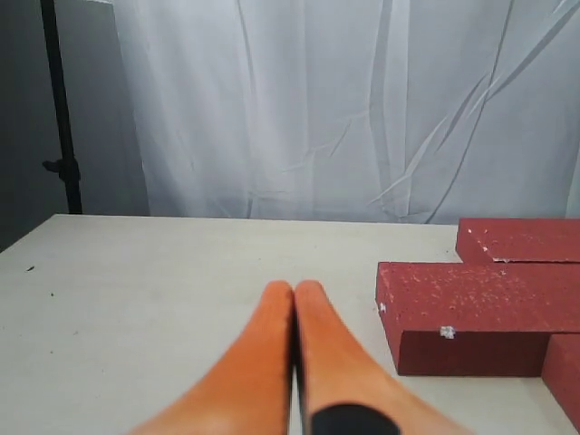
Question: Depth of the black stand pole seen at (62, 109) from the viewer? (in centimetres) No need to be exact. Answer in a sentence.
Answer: The distance between the camera and the black stand pole seen at (62, 109) comes out to 73 centimetres.

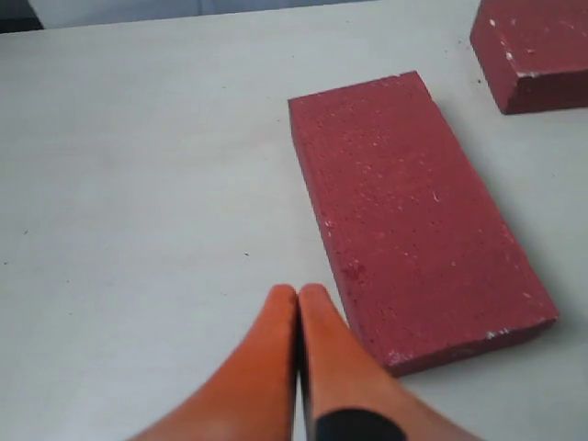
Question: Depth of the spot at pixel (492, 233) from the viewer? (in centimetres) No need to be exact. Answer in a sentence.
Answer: The distance between the camera and the spot at pixel (492, 233) comes out to 31 centimetres.

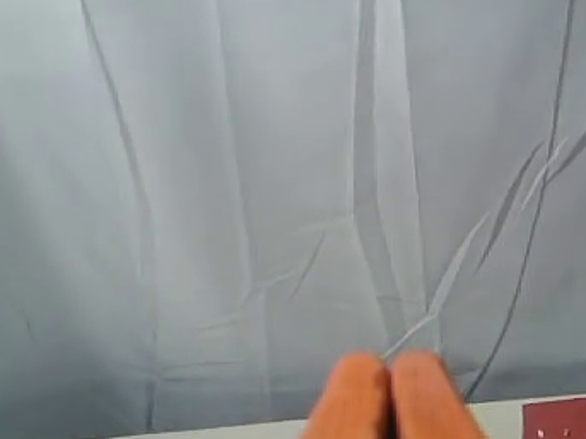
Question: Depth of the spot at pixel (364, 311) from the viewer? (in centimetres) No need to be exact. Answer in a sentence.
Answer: The distance between the camera and the spot at pixel (364, 311) comes out to 76 centimetres.

